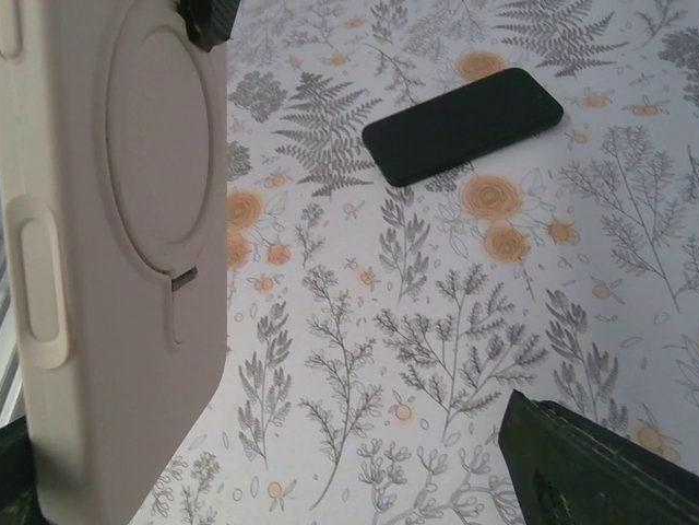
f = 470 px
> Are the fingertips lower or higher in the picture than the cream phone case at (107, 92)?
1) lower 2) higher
1
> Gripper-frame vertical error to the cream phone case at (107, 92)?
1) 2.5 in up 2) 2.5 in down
1
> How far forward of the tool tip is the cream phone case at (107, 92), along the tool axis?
0.3 in.
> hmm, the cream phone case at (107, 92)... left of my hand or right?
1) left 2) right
1
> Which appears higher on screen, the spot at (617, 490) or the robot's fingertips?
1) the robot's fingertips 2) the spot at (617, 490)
1
